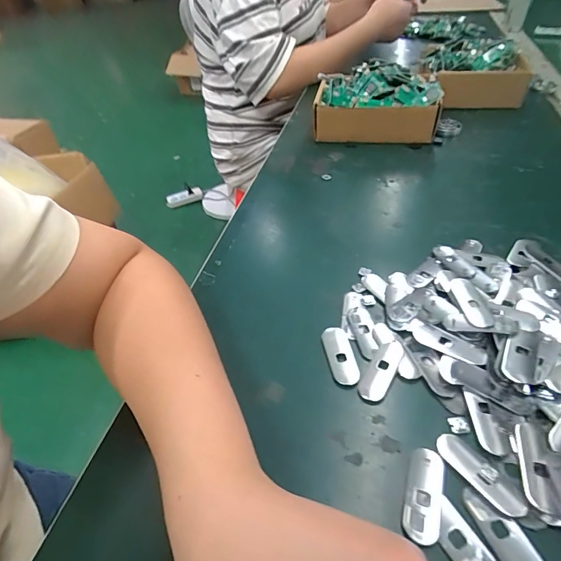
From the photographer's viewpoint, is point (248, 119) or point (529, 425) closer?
point (529, 425)

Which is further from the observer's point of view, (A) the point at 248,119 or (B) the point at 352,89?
(A) the point at 248,119

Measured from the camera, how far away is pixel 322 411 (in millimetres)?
262

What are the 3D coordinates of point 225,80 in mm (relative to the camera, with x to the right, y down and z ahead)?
(-123, -443, 832)

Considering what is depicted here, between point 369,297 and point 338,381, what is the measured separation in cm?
8.6

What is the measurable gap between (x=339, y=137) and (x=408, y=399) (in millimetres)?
399

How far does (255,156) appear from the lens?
35.76 inches

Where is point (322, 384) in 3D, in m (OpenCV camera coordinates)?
(0.029, 0.074, 0.275)

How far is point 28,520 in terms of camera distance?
29.7 cm

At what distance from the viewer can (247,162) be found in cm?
92.0

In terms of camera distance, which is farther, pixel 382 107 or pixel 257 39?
pixel 257 39

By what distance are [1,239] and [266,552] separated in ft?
0.647

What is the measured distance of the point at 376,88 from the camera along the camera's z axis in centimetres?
51.0

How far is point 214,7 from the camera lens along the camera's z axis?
70.0 cm

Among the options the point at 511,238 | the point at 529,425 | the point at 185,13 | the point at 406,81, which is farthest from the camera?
the point at 185,13

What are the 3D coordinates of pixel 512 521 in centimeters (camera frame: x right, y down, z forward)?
(12.2, 12.7, 21.0)

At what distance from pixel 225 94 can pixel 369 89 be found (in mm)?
443

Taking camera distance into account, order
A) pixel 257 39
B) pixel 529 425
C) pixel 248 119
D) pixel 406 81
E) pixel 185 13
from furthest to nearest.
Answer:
pixel 185 13, pixel 248 119, pixel 257 39, pixel 406 81, pixel 529 425

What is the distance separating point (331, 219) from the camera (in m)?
0.424

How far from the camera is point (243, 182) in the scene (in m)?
0.968

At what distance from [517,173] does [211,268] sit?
1.250ft

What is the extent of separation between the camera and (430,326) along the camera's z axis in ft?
0.971

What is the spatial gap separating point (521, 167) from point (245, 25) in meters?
0.522
